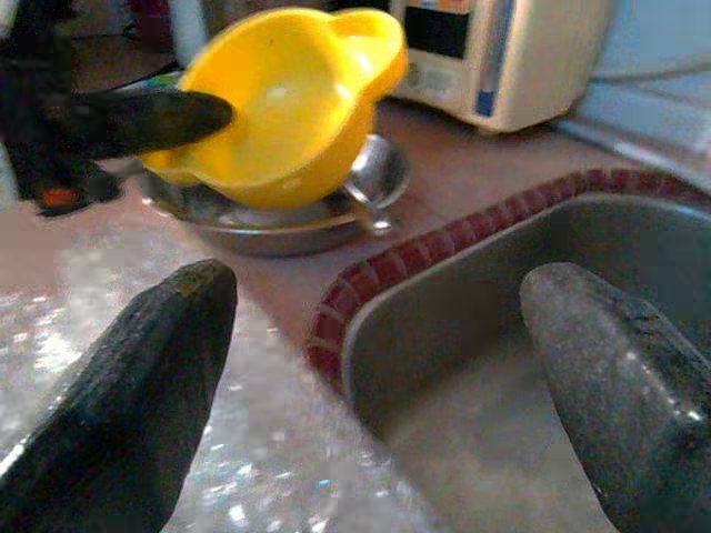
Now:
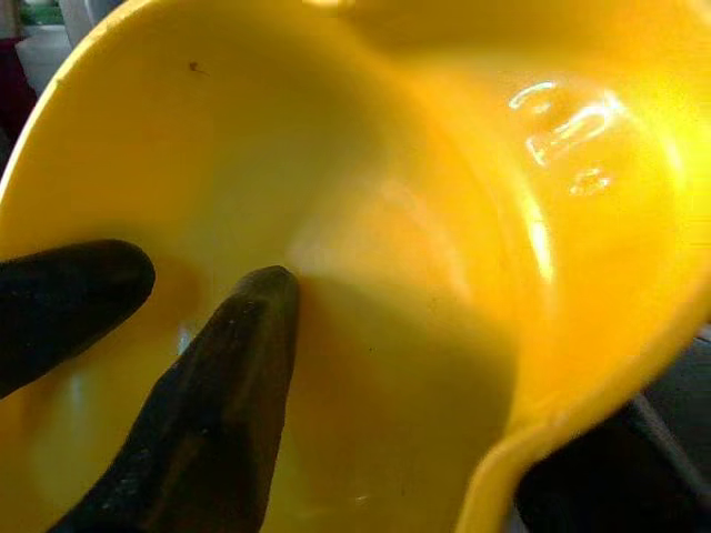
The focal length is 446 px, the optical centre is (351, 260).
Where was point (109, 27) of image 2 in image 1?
moved
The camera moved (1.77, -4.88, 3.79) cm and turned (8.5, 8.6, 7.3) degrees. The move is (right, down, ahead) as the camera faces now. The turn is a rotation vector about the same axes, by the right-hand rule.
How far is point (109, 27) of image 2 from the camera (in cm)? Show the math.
In image 1: it moved, so can't triangulate
Estimated depth ≈ 7.7 cm
